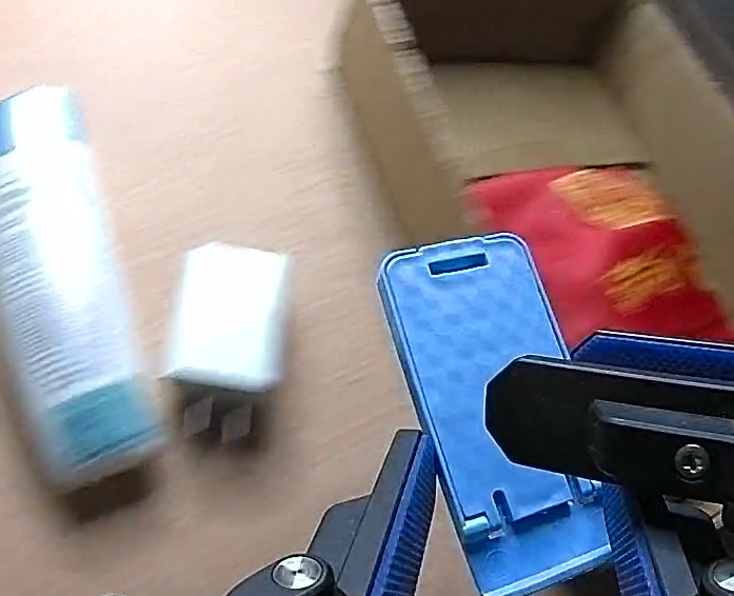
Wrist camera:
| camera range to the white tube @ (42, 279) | 186 mm |
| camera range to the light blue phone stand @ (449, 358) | 130 mm |
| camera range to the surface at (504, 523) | 120 mm |
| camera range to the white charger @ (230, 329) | 199 mm |
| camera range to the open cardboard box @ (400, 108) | 229 mm |
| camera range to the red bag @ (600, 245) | 214 mm |
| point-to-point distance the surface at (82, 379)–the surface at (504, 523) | 127 mm |
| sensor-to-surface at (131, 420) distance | 181 mm |
